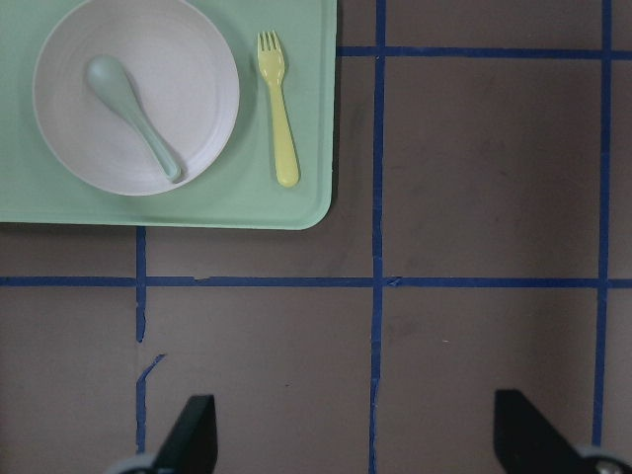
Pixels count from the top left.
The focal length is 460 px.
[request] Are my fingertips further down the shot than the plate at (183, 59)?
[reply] Yes.
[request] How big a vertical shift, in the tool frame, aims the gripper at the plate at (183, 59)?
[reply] Move 8.1 inches up.
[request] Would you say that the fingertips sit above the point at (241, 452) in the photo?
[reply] Yes.
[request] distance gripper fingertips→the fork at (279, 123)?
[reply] Looks like 13.8 inches.
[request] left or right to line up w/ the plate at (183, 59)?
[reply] I'd say left.
